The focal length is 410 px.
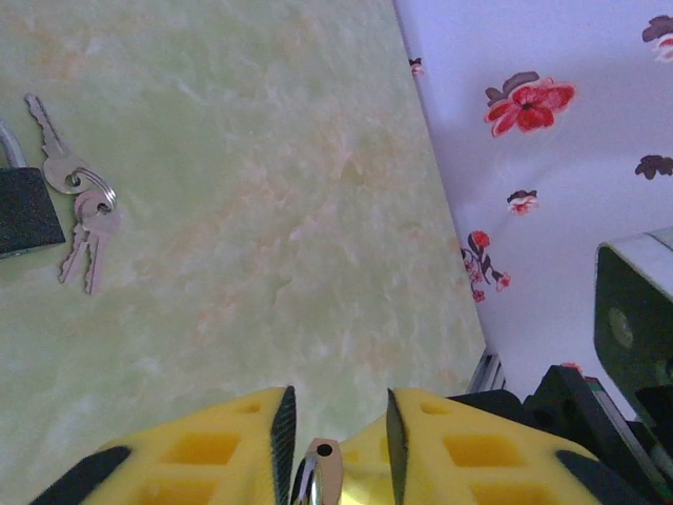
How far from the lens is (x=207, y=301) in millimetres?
208

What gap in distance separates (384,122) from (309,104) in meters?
0.156

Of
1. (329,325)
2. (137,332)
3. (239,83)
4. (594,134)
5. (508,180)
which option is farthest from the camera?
(508,180)

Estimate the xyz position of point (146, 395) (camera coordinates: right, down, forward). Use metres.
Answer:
(-0.079, 0.060, 0.171)

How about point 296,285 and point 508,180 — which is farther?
point 508,180

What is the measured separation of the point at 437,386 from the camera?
438 millimetres

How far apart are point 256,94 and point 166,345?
0.177 m

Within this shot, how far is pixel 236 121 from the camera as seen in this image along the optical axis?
254 mm

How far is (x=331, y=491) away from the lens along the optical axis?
10.5cm

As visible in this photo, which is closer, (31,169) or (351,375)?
(31,169)

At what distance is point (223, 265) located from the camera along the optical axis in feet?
0.727

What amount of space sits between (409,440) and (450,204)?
0.640 metres

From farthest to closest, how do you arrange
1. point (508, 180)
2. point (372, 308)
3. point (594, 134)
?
point (508, 180) > point (594, 134) > point (372, 308)

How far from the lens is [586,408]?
125 millimetres

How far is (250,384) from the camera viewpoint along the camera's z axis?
0.221m

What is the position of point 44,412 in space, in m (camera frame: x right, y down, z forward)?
(-0.100, 0.055, 0.140)

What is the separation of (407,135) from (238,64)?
303 mm

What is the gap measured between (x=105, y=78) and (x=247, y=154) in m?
0.089

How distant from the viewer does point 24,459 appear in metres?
0.133

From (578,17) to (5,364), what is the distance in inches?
27.14

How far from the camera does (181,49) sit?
0.228 meters

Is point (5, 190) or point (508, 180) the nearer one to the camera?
point (5, 190)

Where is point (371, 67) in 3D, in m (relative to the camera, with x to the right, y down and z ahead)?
(0.040, -0.211, 0.472)
